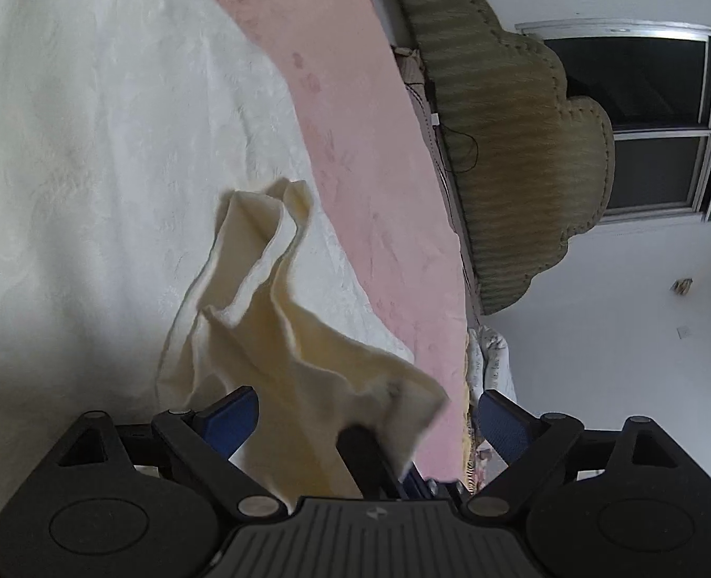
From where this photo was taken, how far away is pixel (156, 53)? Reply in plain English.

12.9 cm or so.

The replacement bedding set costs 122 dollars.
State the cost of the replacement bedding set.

122 dollars

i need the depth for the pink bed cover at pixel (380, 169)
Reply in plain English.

Roughly 45.0 cm.

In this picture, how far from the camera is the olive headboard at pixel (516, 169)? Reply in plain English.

Its depth is about 161.6 cm.

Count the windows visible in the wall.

There is one window.

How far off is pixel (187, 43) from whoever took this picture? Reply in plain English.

It's 14.5 cm away.

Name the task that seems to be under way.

Handling a cloth on a bed

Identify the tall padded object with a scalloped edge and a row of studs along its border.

It is an upholstered headboard.

